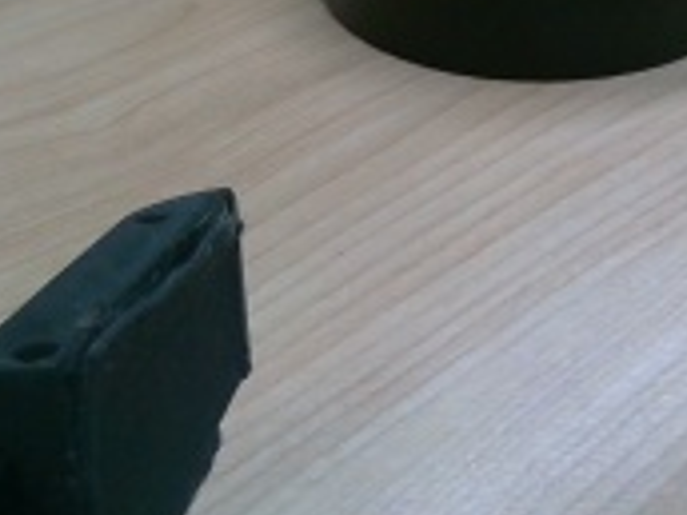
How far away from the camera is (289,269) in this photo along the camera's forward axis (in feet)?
0.633

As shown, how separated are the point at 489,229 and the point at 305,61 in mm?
90

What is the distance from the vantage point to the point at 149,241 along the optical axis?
8.8cm

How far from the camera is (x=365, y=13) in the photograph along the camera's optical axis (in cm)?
24.9

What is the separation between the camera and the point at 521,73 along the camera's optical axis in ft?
0.758

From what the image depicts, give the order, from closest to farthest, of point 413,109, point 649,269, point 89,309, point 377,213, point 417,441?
1. point 89,309
2. point 417,441
3. point 649,269
4. point 377,213
5. point 413,109

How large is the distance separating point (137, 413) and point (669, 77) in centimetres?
19.3

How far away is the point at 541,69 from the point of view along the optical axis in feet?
0.751

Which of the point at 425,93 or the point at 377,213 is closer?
the point at 377,213

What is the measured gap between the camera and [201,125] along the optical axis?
23.6cm

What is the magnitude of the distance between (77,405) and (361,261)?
125mm

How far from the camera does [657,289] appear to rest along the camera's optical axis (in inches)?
6.87

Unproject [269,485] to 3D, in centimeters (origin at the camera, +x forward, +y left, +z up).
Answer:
(15.6, 1.2, -3.9)

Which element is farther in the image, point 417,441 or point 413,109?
point 413,109

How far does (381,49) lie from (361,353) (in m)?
0.112

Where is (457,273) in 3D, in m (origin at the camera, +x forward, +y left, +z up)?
(0.185, -0.025, -0.003)

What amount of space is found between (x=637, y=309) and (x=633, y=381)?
0.018 m

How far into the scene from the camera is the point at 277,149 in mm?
225

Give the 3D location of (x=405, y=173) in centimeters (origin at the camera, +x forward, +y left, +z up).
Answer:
(21.2, -1.6, 2.1)

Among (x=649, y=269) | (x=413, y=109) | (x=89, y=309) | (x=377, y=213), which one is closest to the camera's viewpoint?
(x=89, y=309)

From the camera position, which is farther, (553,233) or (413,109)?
(413,109)

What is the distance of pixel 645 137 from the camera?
0.688 ft

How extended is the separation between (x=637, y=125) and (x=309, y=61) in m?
0.096
